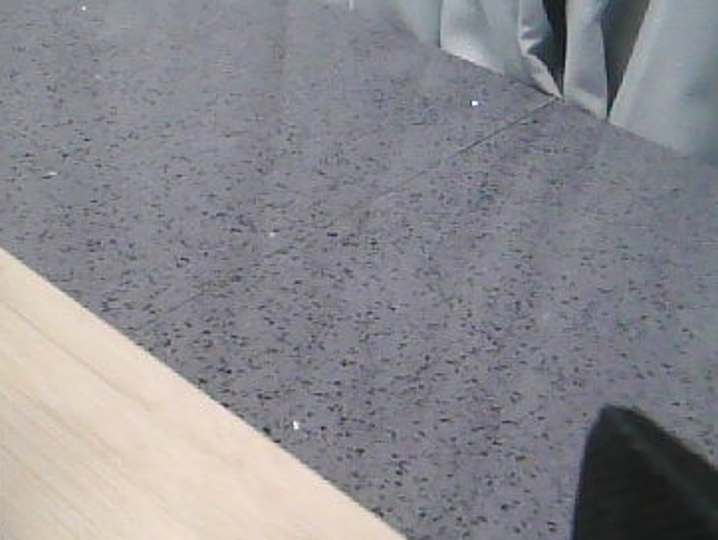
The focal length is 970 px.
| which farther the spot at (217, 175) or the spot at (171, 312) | The spot at (217, 175). |
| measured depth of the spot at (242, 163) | 16 in. |
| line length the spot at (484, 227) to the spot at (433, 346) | 3 in. |
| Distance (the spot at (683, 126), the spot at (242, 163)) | 9 in. |
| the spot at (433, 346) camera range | 13 in. |
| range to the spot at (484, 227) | 16 in. |
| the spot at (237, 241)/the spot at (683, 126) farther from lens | The spot at (683, 126). |
